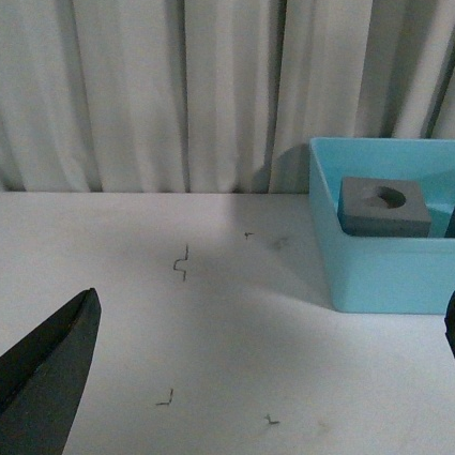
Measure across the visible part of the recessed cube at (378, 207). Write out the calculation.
Actual size ≈ 9.3 cm
Edges: (341, 205), (427, 210)
Size in the image = sqrt((427 - 341)^2 + (210 - 205)^2) = 86 px
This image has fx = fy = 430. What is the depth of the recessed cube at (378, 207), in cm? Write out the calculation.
Distance = focal length * actual size / size in the image = 430 * 9.3 / 86 = 46.5 cm
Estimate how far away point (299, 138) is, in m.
0.597
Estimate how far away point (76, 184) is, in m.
0.650
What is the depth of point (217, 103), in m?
0.568
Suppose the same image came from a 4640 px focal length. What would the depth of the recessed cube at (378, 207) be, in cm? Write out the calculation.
Distance = focal length * actual size / size in the image = 4640 * 9.3 / 86 = 501.8 cm
